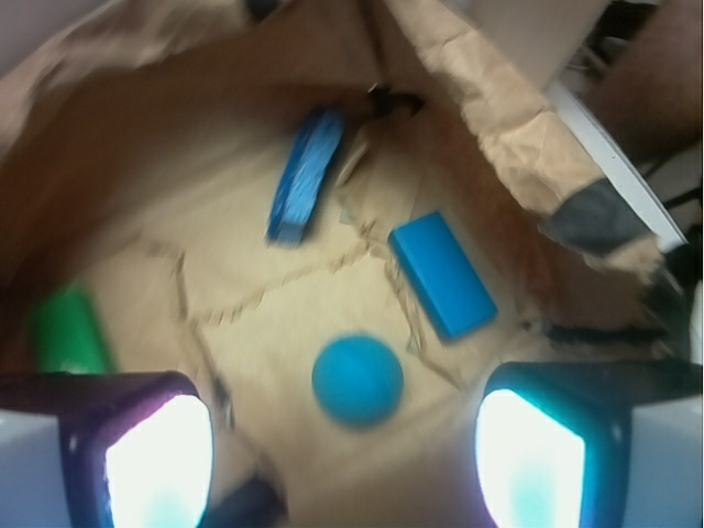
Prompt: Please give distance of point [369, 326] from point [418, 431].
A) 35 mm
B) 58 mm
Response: B)

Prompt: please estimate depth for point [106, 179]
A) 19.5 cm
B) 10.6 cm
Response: A)

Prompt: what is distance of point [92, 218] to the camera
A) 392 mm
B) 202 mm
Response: B)

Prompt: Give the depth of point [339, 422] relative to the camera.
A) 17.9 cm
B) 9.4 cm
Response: A)

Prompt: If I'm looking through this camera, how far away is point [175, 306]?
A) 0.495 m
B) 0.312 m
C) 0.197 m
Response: C)

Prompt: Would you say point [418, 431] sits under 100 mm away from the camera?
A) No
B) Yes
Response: A)

